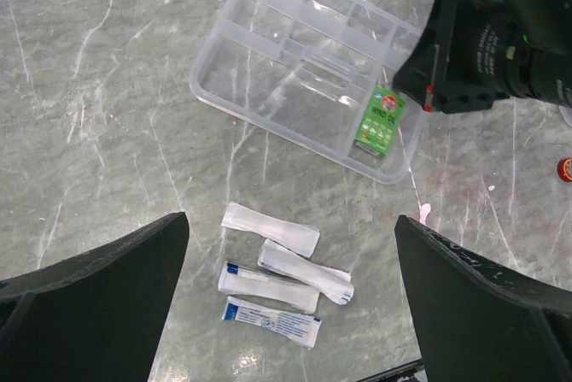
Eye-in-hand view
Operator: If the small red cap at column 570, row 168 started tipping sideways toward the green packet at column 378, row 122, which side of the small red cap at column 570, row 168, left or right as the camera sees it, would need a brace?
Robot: Left.
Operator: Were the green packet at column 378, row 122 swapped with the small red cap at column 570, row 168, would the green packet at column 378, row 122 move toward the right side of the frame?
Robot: Yes.
